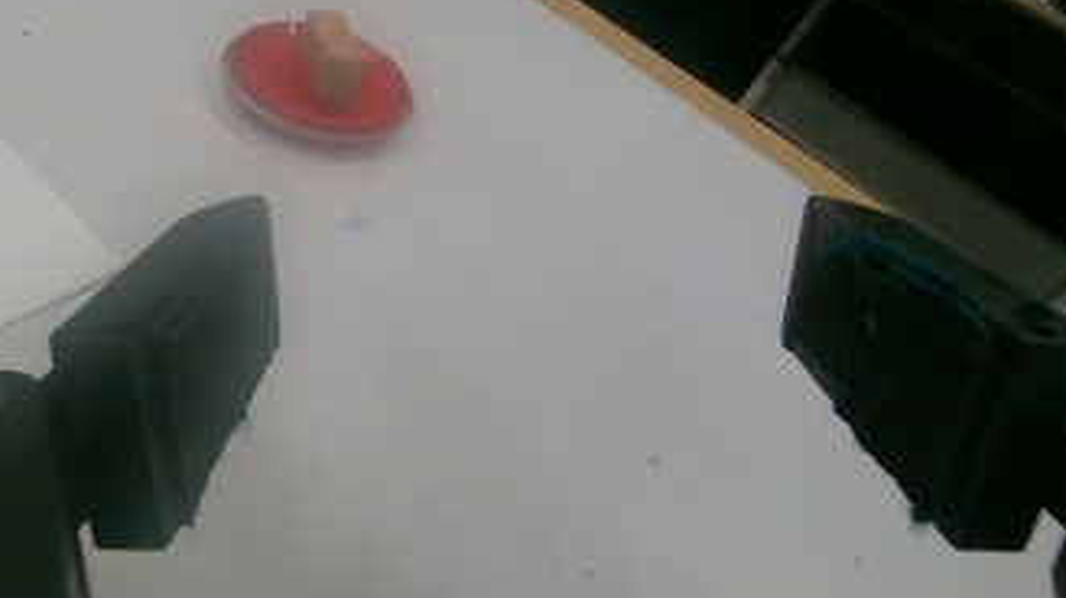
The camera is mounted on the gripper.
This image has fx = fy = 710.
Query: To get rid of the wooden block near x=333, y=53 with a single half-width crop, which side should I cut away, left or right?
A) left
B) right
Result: A
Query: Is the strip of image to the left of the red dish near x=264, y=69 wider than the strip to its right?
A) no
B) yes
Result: A
